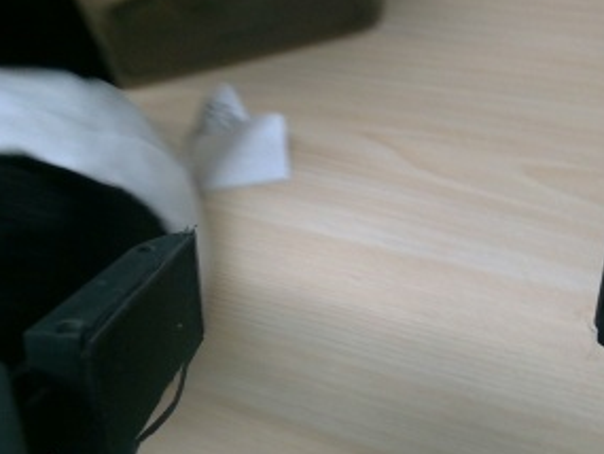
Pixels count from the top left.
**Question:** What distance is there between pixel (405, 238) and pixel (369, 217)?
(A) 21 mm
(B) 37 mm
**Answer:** A

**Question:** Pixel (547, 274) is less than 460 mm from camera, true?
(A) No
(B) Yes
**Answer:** B

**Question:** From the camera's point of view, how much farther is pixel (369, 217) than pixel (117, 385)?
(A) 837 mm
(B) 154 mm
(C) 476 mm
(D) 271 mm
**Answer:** B

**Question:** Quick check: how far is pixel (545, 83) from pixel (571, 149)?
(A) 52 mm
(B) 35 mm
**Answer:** A

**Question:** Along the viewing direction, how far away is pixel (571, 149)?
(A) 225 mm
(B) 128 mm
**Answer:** A

